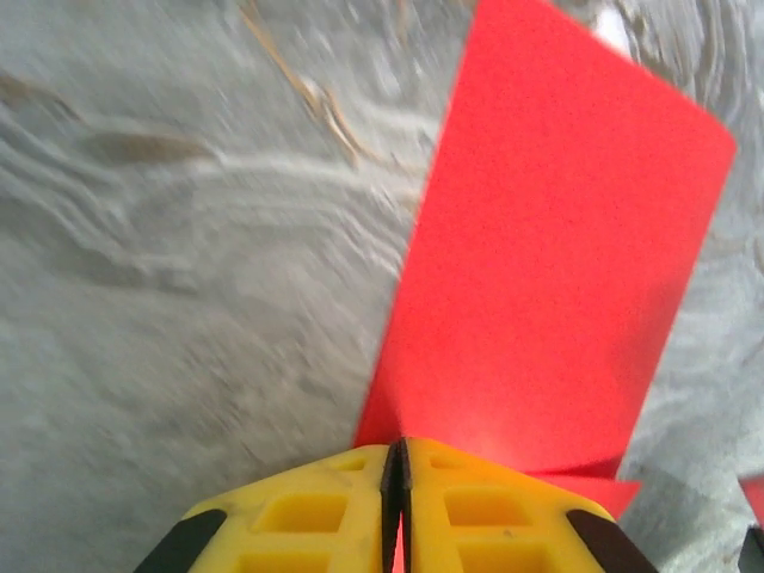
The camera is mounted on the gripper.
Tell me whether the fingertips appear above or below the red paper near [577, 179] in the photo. Below
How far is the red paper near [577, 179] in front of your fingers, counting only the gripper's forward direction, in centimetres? Approximately 3.6 cm
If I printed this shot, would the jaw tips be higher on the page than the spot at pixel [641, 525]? Yes
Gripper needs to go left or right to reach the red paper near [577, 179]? Right
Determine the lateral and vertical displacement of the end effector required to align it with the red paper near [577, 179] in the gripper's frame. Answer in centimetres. Right by 4.1 cm and up by 4.8 cm
